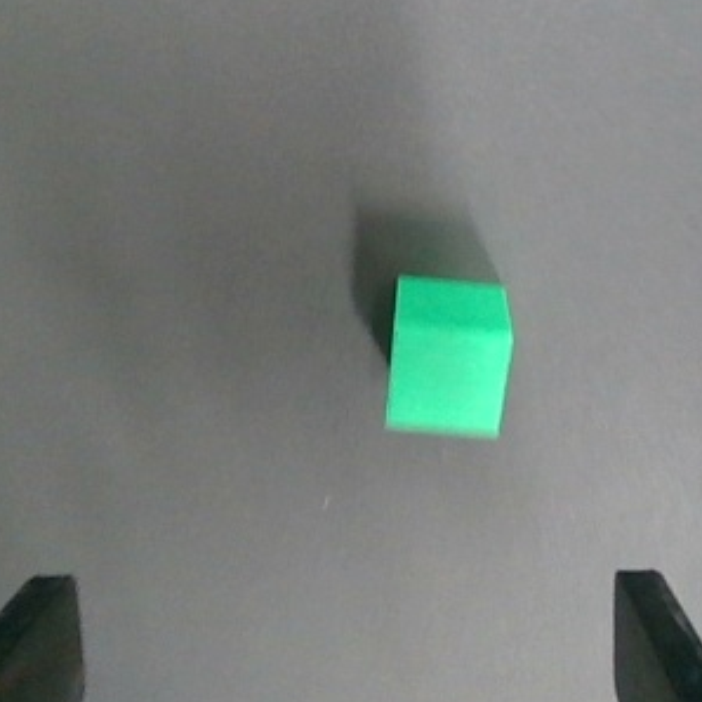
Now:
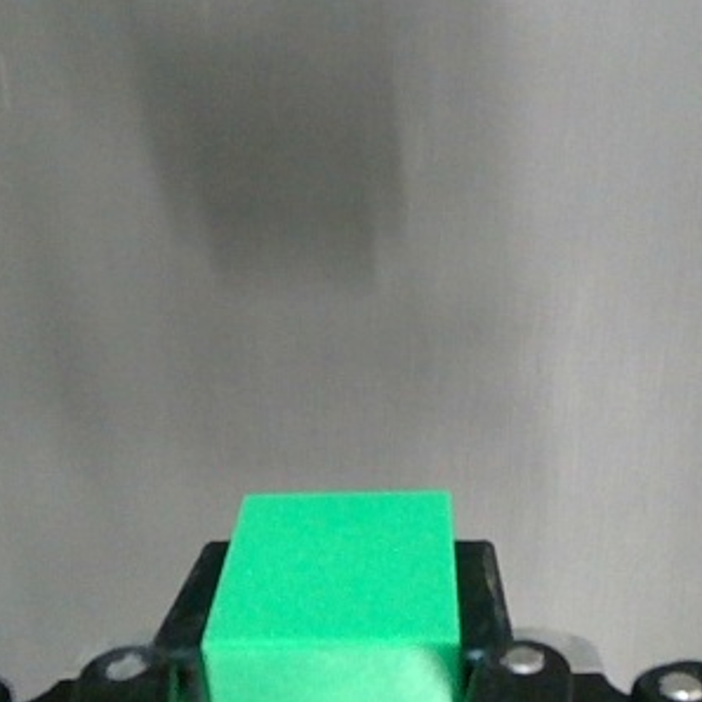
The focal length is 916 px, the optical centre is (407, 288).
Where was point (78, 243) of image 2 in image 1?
[372, 575]
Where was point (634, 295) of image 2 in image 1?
out of view
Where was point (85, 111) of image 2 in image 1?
[378, 509]
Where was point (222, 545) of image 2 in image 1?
on the gripper
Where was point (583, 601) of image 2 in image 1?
out of view
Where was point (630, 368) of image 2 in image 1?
out of view
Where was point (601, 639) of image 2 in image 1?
out of view
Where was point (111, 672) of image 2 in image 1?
on the gripper
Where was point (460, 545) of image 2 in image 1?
on the gripper
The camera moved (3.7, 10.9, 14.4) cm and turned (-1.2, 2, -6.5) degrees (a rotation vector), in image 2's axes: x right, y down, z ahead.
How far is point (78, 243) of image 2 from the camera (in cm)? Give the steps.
Match in image 1: (372, 575)
Lens distortion: small
Without the rotation = (372, 575) rotated by (1.2, -2, 6.5) degrees = (309, 547)
Disparity in y = 547 − 243 = 304 px
Pixels from centre = 547 − 288 = 259 px
Depth = (focal length × move down − pixels from centre × move ahead) / disparity = (916 × 10.9 − 259 × 14.4) / 304 = (9984.4 − 3729.6) / 304 = 6254.8 / 304 = 20.6 cm
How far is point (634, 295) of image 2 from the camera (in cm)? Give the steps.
Match in image 1: out of view, so can't triangulate
Depth ≈ 20.6 cm
